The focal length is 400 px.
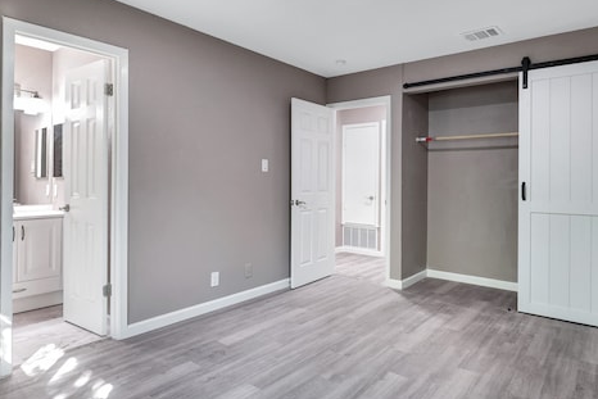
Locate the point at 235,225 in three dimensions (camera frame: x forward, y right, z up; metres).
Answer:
(4.03, -0.62, -0.24)

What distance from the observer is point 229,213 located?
396cm

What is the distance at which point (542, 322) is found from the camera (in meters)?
3.50

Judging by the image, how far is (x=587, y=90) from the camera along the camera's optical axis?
3257mm

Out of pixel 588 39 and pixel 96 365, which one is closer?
pixel 96 365

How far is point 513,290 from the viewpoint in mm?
4431

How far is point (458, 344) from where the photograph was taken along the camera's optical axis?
3062mm

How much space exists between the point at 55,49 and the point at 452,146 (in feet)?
15.0

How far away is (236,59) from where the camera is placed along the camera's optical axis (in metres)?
3.93

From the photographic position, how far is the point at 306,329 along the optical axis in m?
3.39

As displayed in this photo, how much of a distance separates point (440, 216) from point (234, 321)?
2832mm

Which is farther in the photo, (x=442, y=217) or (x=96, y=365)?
(x=442, y=217)

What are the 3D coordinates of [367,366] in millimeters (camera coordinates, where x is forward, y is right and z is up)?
(2736, 461, -1103)

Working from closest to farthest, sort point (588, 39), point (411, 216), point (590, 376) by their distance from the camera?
point (590, 376)
point (588, 39)
point (411, 216)

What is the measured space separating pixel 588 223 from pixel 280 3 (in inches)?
122

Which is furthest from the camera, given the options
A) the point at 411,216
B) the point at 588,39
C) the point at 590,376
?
the point at 411,216

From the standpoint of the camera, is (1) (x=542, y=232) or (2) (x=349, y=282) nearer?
(1) (x=542, y=232)

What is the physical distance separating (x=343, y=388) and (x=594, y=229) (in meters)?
2.53

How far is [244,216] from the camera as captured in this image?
4.13 m

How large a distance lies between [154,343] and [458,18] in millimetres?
3467

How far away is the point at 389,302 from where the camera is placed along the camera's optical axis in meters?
4.10

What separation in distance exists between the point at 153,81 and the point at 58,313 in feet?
7.66

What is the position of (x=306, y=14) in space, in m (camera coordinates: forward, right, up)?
(3.15, 0.06, 1.48)
